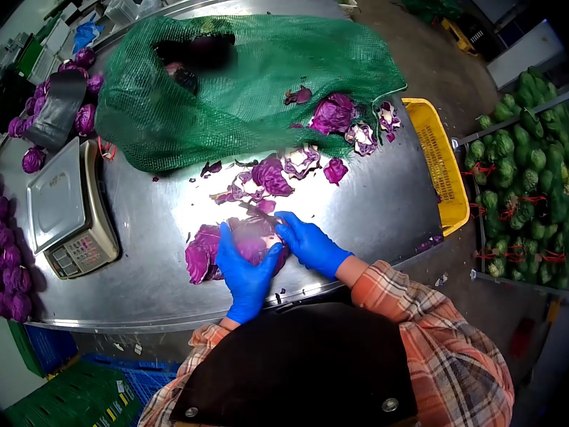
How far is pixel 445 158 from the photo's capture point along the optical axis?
776 millimetres

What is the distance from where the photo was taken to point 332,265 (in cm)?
35.6

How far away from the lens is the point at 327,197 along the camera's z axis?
1.596 ft

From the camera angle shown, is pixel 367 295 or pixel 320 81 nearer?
pixel 367 295

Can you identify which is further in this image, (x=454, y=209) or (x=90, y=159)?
(x=454, y=209)

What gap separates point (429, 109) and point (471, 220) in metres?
1.00

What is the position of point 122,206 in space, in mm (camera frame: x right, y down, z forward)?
(-414, -19, 449)

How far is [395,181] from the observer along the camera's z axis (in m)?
0.50

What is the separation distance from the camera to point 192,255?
0.45 metres

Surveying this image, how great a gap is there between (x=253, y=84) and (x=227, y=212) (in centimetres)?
30.5

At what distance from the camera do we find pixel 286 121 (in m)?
0.47

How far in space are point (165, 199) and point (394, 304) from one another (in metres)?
0.51

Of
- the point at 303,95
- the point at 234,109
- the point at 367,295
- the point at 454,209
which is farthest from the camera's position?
the point at 454,209

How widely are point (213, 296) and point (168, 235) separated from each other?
174 mm

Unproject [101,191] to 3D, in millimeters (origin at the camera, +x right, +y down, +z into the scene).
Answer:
(-470, -57, 418)

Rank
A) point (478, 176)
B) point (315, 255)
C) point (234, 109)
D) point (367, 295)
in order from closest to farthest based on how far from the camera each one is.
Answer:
1. point (367, 295)
2. point (315, 255)
3. point (234, 109)
4. point (478, 176)

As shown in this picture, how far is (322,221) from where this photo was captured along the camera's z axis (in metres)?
0.49

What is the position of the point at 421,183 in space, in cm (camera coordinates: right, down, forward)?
(37.4, -8.0, 50.9)

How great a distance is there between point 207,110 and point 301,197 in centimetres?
28.0

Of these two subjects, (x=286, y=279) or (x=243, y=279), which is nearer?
(x=243, y=279)

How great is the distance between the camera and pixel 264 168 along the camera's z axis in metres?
0.46

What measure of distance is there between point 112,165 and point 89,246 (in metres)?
0.22

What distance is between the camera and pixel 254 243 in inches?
14.20
